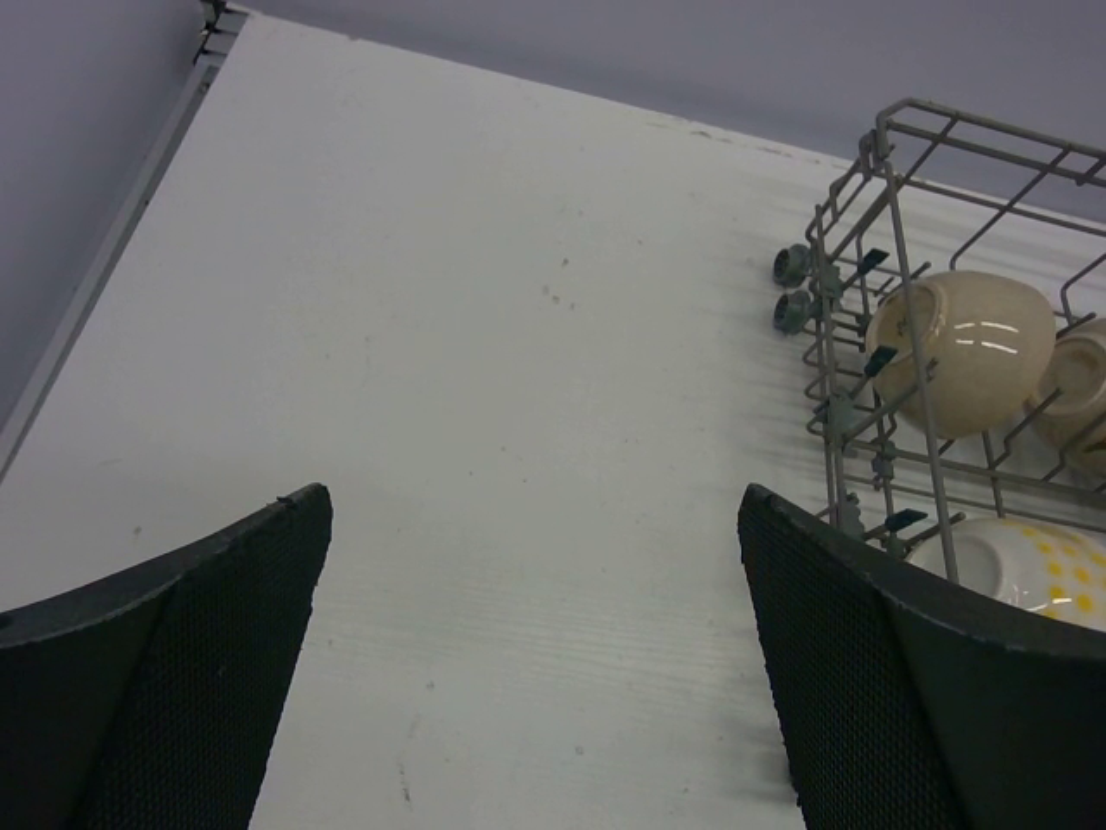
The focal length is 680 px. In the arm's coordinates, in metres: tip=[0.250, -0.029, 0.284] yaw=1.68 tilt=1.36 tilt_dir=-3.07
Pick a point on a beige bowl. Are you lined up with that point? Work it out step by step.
Beige bowl: at (985, 324)
Spot straight below the gripper: (458, 694)
Offset right in the image ≈ 0.298 m
Offset up in the image ≈ 0.198 m
Image right, in the arm's axes = (cos(yaw), sin(yaw)) = (cos(1.68), sin(1.68)) = (-0.109, 0.994)
Image up, in the arm's axes = (-sin(yaw), cos(yaw)) = (-0.994, -0.109)
Move = offset right × image right + offset up × image up = 0.298 × (-0.109, 0.994) + 0.198 × (-0.994, -0.109) = (-0.229, 0.275) m
Target = tip + move = (0.250, -0.029) + (-0.229, 0.275) = (0.021, 0.246) m
Distance to move = √((-0.229)² + 0.275²) = 0.358 m
Lined up (within 0.02 m)? 0.358 ≥ 0.02, so no
